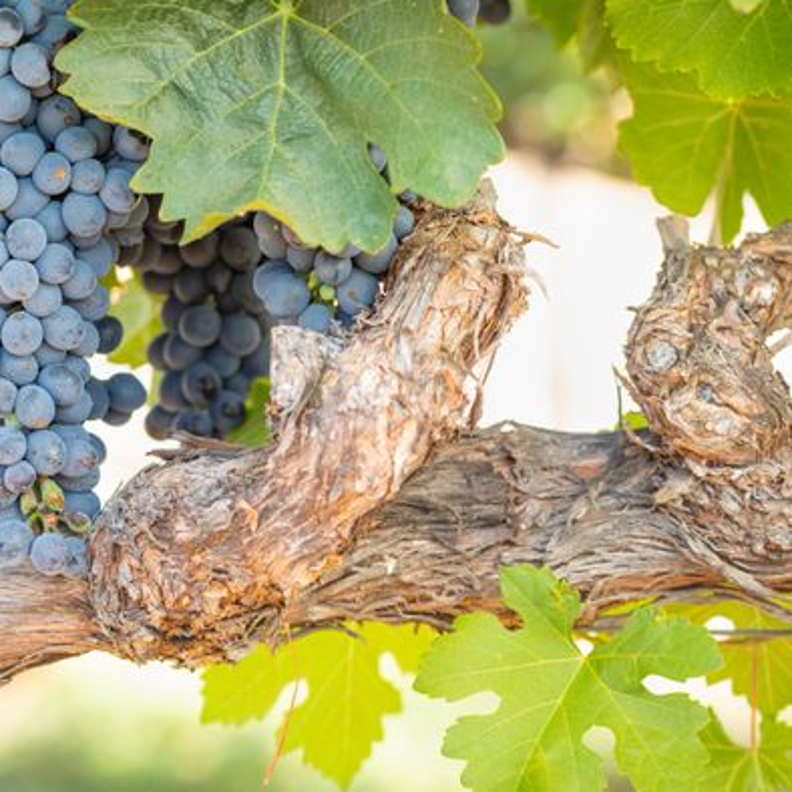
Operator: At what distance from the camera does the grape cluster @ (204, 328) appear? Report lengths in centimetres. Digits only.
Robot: 91.0
